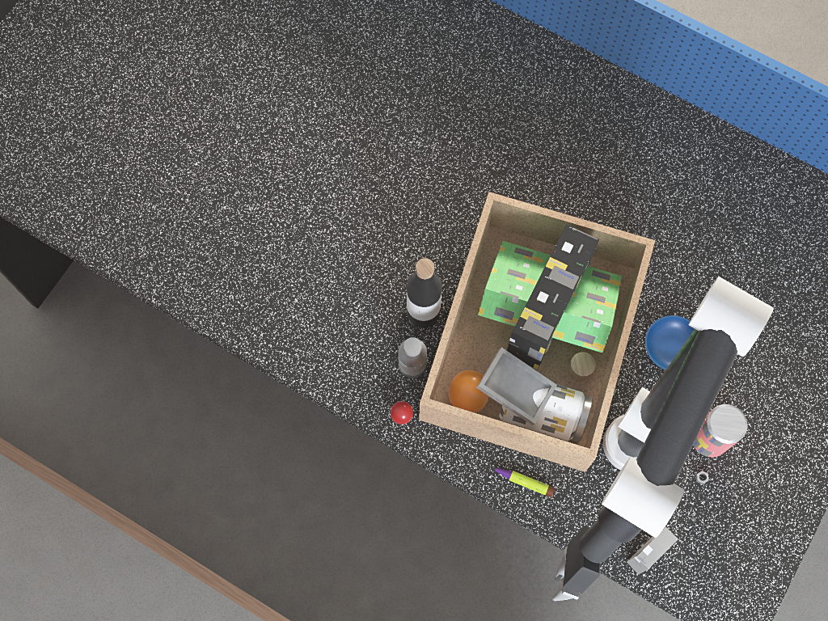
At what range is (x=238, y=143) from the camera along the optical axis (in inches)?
87.16

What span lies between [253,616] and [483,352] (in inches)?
44.07

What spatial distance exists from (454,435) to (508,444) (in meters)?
0.098

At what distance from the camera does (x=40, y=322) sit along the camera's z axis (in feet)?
10.035

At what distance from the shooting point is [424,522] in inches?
114.11

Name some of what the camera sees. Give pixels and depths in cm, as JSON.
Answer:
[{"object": "bottle", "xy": [424, 294], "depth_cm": 195.2}, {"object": "box", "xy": [652, 551], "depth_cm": 189.0}]

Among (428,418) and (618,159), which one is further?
(618,159)

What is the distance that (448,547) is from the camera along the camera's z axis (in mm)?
2880

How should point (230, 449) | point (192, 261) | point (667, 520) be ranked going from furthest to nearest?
point (230, 449) > point (192, 261) > point (667, 520)

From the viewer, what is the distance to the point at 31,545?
2.878 metres

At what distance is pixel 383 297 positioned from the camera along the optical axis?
211.8 centimetres

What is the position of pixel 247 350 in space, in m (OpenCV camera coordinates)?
(-0.296, 0.071, 2.086)

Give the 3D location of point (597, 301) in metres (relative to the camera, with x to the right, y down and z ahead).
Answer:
(0.315, -0.016, 2.006)

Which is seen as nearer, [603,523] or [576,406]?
[603,523]

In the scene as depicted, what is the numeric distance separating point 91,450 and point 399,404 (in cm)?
123.5

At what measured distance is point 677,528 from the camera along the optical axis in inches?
78.33

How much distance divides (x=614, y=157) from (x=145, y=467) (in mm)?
1451

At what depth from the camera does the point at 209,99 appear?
2.243 metres
